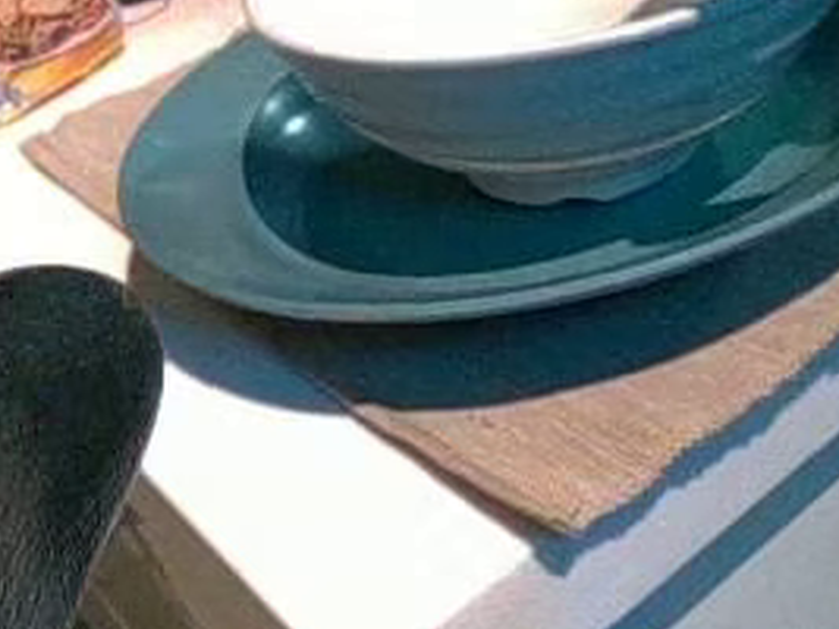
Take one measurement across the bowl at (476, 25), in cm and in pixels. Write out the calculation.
Physical span: about 12.7 cm
Opposite edges: (263, 35), (828, 11)
Apparent span = sqrt((828 - 263)^2 + (35 - 11)^2) = 566 px
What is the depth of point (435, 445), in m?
0.270
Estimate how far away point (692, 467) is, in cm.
25.9
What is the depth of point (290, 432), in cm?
29.1
